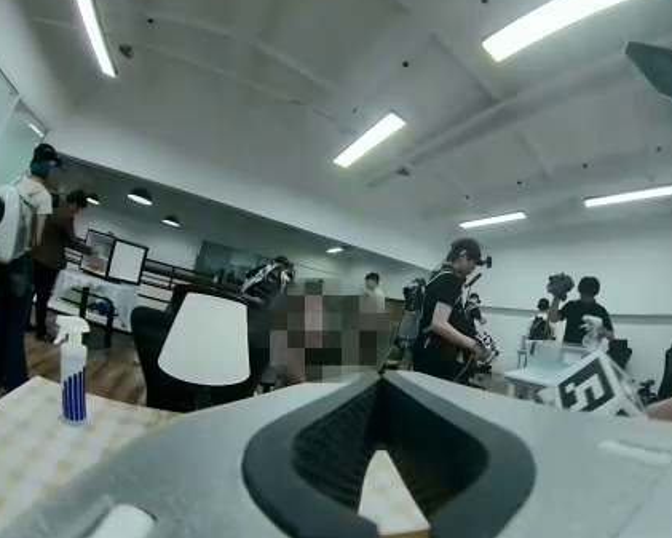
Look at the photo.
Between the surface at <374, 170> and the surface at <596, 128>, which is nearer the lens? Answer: The surface at <596, 128>
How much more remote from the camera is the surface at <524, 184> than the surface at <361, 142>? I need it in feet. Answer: 2.1 feet
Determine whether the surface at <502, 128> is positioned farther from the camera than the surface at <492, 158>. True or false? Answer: False
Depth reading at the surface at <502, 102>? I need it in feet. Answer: 6.0 feet
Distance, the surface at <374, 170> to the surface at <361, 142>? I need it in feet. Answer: 6.1 feet
